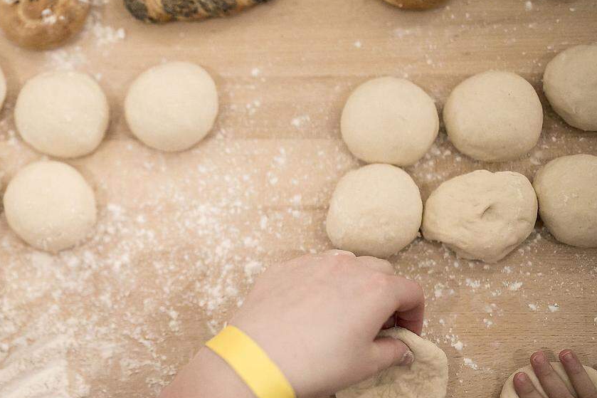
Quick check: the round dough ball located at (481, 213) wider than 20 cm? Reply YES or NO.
NO

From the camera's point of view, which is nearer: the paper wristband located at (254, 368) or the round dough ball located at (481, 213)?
paper wristband

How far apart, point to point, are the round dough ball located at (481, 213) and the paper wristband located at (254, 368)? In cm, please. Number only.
21.0

